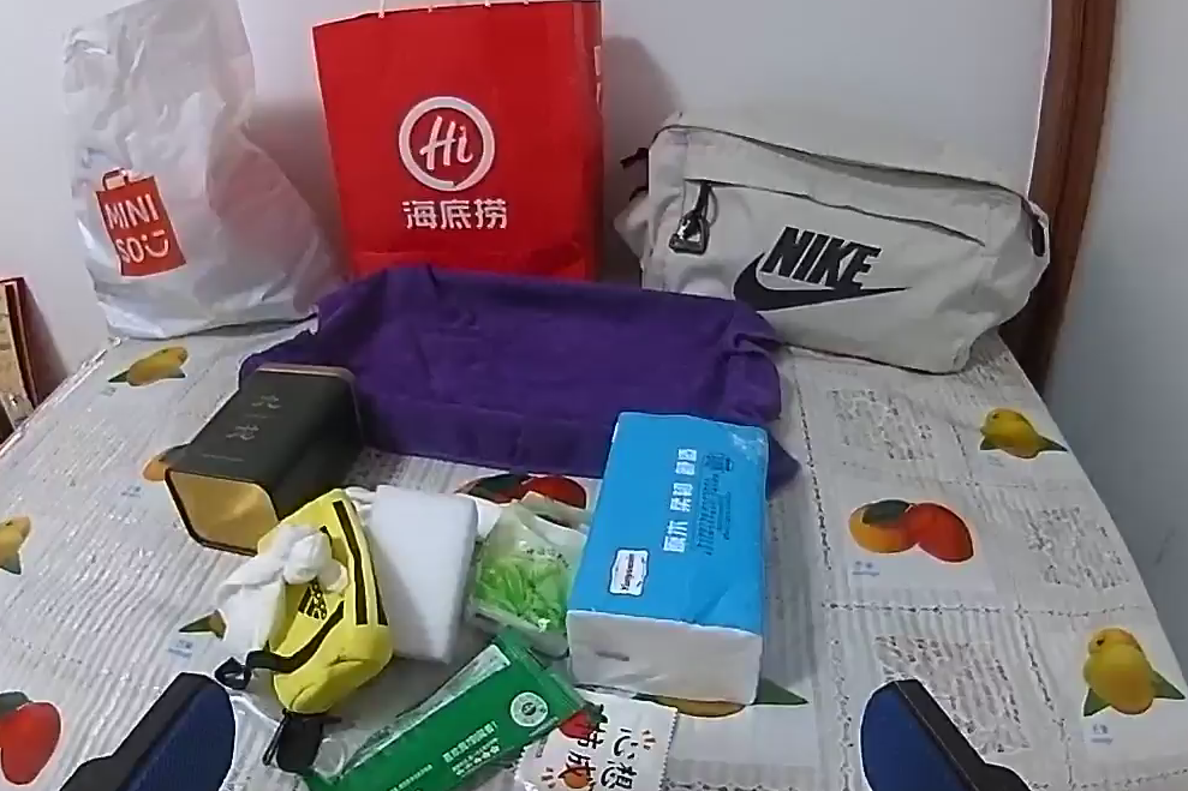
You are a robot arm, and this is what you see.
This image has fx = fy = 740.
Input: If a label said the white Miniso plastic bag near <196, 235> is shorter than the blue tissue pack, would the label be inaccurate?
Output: yes
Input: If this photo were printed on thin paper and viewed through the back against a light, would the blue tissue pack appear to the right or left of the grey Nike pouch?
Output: right
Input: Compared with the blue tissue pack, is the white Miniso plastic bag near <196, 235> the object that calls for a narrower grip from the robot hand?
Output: no
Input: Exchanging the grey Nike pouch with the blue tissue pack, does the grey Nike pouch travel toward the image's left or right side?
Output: left
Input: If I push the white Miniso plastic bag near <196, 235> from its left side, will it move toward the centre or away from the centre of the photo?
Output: toward the centre
